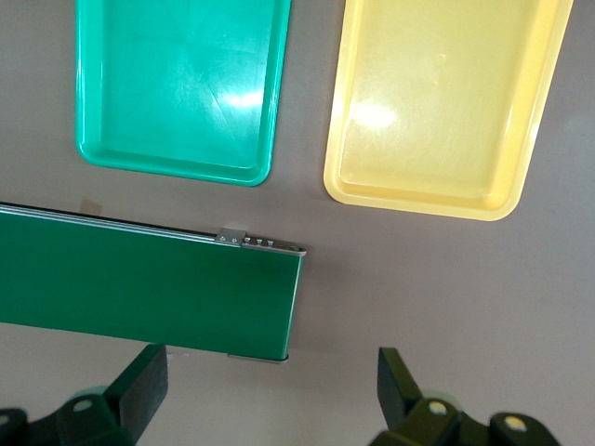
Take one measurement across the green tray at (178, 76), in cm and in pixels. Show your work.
Real span ≈ 25.4 cm
Edge pixels: (76, 91), (278, 93)
Apparent span = √((278 − 76)² + (93 − 91)²) = 202 px
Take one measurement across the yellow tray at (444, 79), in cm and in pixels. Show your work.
Real span ≈ 26.1 cm
Edge pixels: (336, 86), (542, 112)
Apparent span = √((542 − 336)² + (112 − 86)²) = 208 px
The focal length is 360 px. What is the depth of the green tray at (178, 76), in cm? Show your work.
Distance from the camera = focal length × real span / apparent span = 360 × 25.4 / 202 = 45.3 cm
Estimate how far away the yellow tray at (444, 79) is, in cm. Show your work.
Distance from the camera = focal length × real span / apparent span = 360 × 26.1 / 208 = 45.2 cm
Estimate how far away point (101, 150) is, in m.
0.48
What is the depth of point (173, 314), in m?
0.47
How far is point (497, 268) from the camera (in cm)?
52.9
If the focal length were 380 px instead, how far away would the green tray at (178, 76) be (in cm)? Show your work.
Distance from the camera = focal length × real span / apparent span = 380 × 25.4 / 202 = 47.8 cm
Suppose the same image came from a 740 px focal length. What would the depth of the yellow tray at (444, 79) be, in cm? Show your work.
Distance from the camera = focal length × real span / apparent span = 740 × 26.1 / 208 = 92.9 cm
